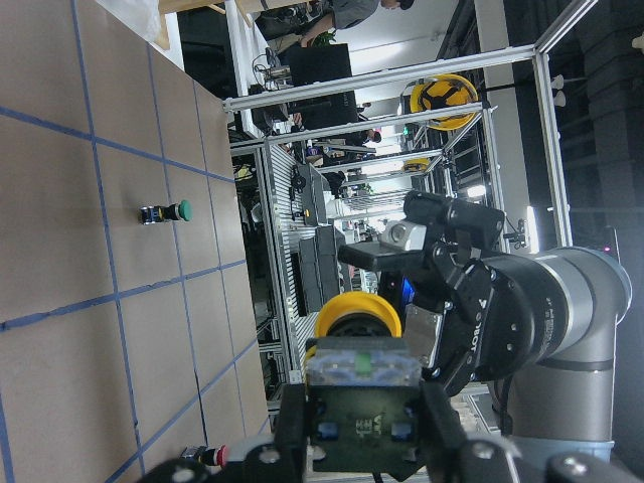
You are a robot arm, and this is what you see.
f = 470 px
Give the depth of pixel 517,291 relative to the camera.
[A] 0.154 meters
[B] 0.434 meters
[C] 0.258 meters
[D] 0.091 meters
Answer: [C]
How far away does pixel 534,456 sit from the point where this was shot?
[A] 0.242 meters
[B] 0.361 meters
Answer: [B]
Compared with pixel 82,44, is pixel 199,102 closer to the camera?
[A] No
[B] Yes
Answer: [A]
